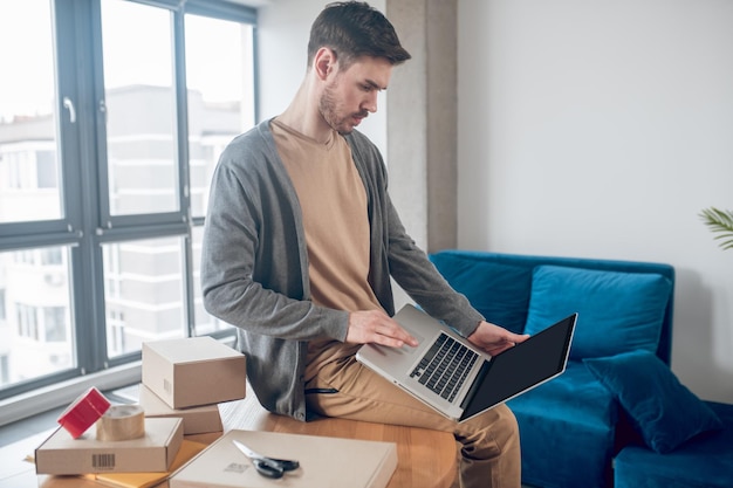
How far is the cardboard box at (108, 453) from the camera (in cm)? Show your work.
Endpoints: (34, 450), (180, 445)
Actual size ≈ 26.5 cm
Size in pixels = √((180 − 34)² + (450 − 445)²) = 146 px
Focal length ≈ 700 px
Depth = focal length × actual size ÷ size in pixels = 700 × 26.5 ÷ 146 = 127.1 cm
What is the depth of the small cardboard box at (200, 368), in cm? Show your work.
Endpoints: (141, 372), (246, 372)
Actual size ≈ 22.9 cm
Size in pixels = 246 − 141 = 105 px
Depth = focal length × actual size ÷ size in pixels = 700 × 22.9 ÷ 105 = 152.7 cm
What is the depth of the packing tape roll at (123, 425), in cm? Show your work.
Endpoints: (96, 423), (144, 423)
Actual size ≈ 9.1 cm
Size in pixels = 144 − 96 = 48 px
Depth = focal length × actual size ÷ size in pixels = 700 × 9.1 ÷ 48 = 132.7 cm
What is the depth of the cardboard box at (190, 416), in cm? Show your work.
Endpoints: (138, 403), (223, 426)
Actual size ≈ 18.9 cm
Size in pixels = √((223 − 138)² + (426 − 403)²) = 88 px
Depth = focal length × actual size ÷ size in pixels = 700 × 18.9 ÷ 88 = 150.3 cm
